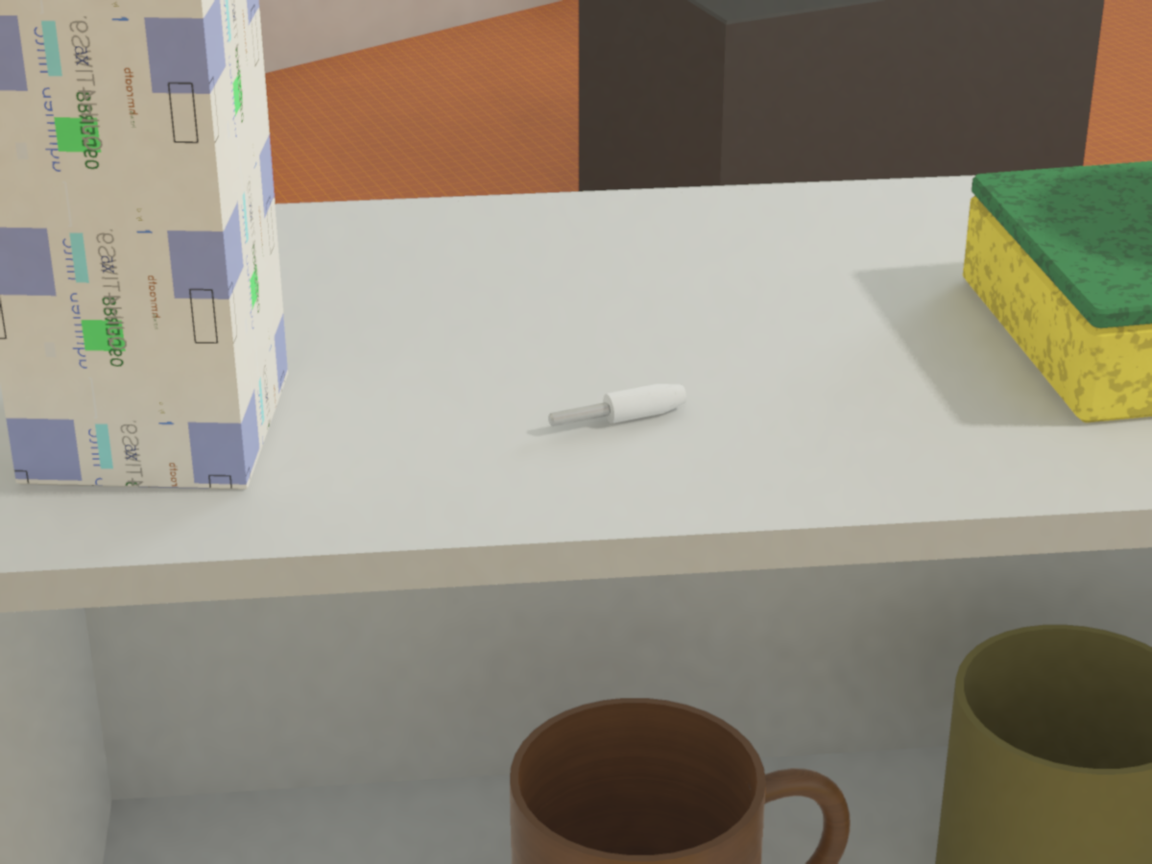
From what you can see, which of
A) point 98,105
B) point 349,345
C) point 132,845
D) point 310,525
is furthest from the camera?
point 132,845

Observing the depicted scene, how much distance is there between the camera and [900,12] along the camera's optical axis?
3053mm

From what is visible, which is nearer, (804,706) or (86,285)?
(86,285)

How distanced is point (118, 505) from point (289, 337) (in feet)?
0.341

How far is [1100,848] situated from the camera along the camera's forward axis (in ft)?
2.408

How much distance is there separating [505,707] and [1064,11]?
101.35 inches

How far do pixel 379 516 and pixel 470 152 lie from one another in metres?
3.347

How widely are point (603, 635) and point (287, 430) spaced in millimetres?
270

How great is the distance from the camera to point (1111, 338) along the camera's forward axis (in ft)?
1.900

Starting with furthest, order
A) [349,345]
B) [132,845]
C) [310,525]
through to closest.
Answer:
[132,845] > [349,345] > [310,525]

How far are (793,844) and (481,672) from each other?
141 millimetres

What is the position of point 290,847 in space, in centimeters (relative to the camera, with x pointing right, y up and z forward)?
(-11.3, -16.4, 82.2)

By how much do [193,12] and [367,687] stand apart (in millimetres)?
393

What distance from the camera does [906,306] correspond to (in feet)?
2.163

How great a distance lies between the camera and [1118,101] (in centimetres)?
407.5

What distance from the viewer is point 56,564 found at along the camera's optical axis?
1.742ft

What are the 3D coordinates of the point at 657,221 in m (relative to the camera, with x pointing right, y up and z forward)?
(0.028, 0.073, 0.717)

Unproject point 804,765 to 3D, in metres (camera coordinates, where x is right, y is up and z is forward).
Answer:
(0.095, -0.139, 0.866)

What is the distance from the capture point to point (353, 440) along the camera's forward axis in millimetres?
586

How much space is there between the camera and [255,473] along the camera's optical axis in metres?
0.570

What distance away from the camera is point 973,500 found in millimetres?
558

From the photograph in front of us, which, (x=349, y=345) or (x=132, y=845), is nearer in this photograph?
(x=349, y=345)
